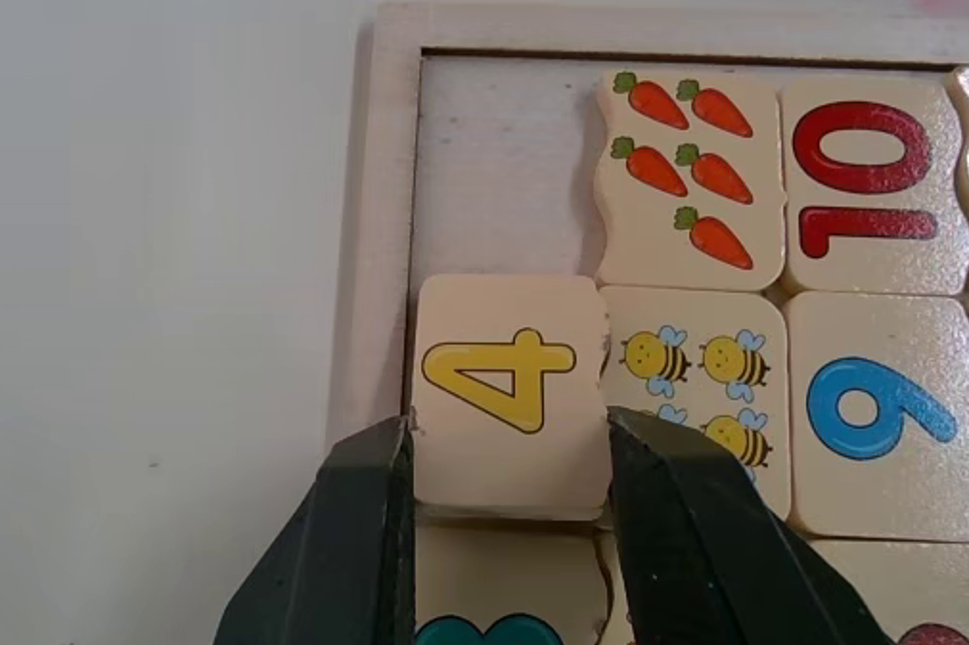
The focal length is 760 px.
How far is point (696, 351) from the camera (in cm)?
11.0
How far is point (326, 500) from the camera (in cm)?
7.5
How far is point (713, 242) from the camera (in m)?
0.114
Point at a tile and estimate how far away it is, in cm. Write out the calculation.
Position in the image: (883, 368)
Opposite edges: (883, 297), (894, 536)
Span in pixels = √((894 − 883)² + (536 − 297)²) = 239 px
True span ≈ 3.5 cm
Distance from the camera = focal length × true span / span in pixels = 760 × 3.5 / 239 = 11.1 cm
